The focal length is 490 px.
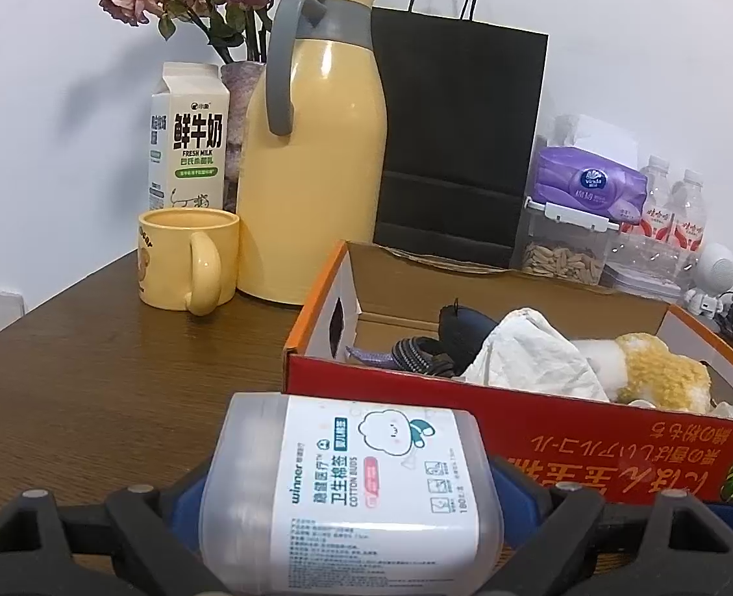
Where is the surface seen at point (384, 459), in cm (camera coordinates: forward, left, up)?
(10.6, -0.4, -3.7)

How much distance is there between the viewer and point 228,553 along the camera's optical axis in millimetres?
90

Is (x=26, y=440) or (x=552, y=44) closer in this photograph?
(x=26, y=440)

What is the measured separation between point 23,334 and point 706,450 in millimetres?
488

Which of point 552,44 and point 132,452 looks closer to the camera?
point 132,452

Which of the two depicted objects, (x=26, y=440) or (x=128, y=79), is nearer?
(x=26, y=440)

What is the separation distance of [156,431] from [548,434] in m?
0.209

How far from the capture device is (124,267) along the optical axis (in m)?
0.501

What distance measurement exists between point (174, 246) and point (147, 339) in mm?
83

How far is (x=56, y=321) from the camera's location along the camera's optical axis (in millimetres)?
358

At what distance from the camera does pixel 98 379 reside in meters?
0.288

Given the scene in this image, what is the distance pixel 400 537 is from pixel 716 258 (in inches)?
29.02

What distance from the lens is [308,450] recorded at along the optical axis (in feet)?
0.347

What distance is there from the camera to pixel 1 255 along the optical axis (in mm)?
734

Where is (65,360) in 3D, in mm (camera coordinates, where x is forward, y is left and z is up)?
(303, 220, -41)

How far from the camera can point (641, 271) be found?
0.592m

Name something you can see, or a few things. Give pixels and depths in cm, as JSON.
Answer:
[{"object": "purple tissue pack", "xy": [587, 186], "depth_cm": 51.0}, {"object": "milk carton", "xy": [187, 137], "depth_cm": 48.5}, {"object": "cotton bud box", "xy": [354, 494], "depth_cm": 9.8}]

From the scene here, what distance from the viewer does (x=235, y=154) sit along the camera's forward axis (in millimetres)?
531
